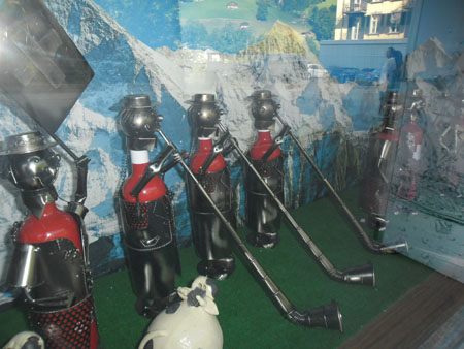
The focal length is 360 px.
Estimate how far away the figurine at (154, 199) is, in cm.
63.6
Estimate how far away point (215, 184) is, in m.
0.72
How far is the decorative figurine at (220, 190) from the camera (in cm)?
77.4
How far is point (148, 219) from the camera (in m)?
0.59
